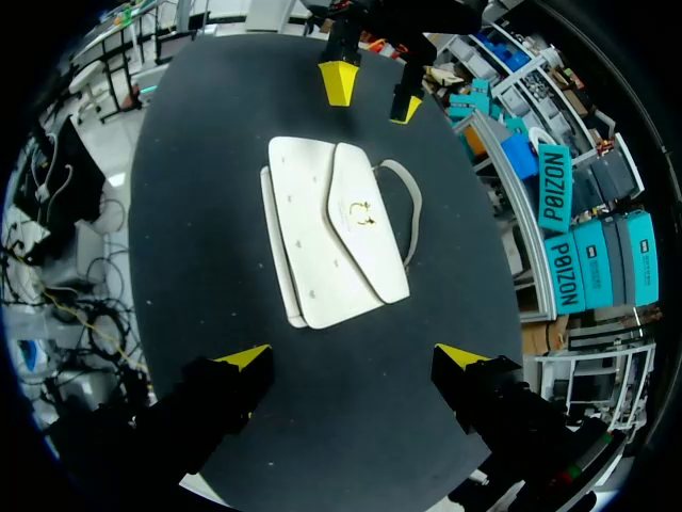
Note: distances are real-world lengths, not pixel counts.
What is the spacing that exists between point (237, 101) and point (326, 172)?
0.221m

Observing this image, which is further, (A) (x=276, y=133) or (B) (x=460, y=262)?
(B) (x=460, y=262)

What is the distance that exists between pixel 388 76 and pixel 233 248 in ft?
1.940

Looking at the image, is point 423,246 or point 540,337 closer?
point 423,246

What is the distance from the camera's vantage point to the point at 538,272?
729mm

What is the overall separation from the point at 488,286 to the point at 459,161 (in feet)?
0.999

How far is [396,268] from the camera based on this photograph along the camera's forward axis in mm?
243

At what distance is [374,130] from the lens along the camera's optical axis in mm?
356

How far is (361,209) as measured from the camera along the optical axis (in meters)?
0.236

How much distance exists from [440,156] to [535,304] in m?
0.974

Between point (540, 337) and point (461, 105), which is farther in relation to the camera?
point (461, 105)

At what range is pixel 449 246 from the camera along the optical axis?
36.8 cm

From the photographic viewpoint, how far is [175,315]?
177 millimetres

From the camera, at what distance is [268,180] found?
0.827ft

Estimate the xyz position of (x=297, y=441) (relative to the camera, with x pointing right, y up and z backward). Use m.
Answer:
(-0.064, -0.205, -0.199)

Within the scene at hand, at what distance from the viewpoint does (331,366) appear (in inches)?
9.43

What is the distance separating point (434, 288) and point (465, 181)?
11.44 inches

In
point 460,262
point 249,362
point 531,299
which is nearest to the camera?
point 249,362

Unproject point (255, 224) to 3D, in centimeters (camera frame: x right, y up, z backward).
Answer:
(-11.0, 4.6, -23.6)

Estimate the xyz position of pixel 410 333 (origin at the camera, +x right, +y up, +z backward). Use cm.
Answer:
(8.0, -9.4, -29.6)

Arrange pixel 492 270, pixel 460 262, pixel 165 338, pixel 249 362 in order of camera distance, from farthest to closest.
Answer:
pixel 492 270 → pixel 460 262 → pixel 165 338 → pixel 249 362

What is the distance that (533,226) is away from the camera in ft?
2.333

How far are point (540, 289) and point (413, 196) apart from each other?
0.840m
